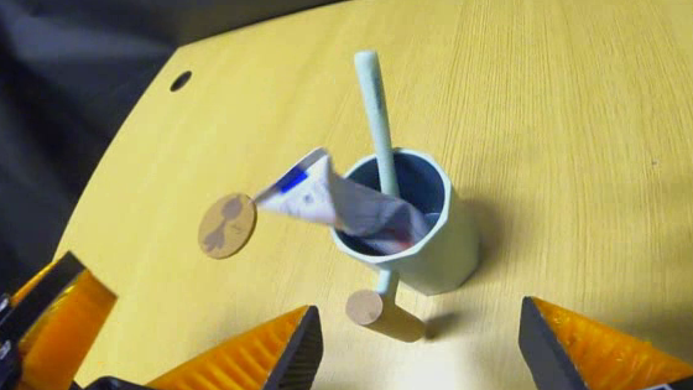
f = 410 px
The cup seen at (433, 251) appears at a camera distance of 221 millimetres.
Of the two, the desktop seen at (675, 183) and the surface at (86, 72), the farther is the surface at (86, 72).
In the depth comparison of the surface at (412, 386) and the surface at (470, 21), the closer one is the surface at (412, 386).
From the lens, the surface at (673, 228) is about 216 millimetres away.
